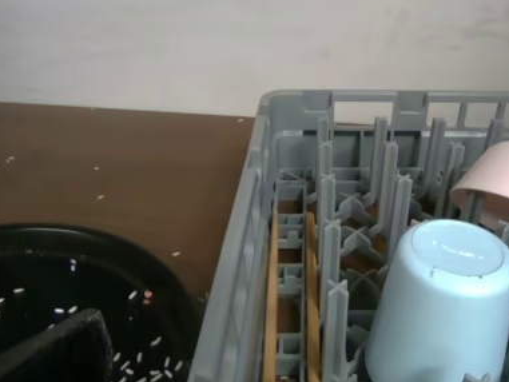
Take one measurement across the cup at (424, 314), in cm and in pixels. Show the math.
True size ≈ 6.3 cm
Opposite edges: (380, 301), (506, 338)
Size in pixels = √((506 − 380)² + (338 − 301)²) = 131 px
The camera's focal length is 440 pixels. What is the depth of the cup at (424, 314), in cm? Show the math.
Distance from the camera = focal length × true size / size in pixels = 440 × 6.3 / 131 = 21.2 cm
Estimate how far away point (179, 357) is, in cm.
28.1
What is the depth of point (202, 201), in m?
0.460
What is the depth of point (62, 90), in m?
0.676
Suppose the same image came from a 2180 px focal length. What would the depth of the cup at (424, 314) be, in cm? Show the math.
Distance from the camera = focal length × true size / size in pixels = 2180 × 6.3 / 131 = 104.8 cm
